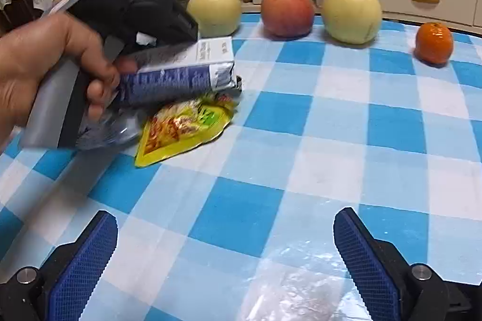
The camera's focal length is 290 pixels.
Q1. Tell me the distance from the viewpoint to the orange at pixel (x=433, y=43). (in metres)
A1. 0.27 m

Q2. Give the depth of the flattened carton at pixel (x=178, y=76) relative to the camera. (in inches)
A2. 10 in

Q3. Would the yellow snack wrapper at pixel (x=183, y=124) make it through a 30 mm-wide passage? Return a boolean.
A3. false

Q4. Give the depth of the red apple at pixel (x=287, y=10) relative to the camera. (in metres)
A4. 0.34 m

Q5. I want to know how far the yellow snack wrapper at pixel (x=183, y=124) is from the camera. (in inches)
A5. 10 in

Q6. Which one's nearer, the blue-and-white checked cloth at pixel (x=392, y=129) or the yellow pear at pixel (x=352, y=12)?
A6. the blue-and-white checked cloth

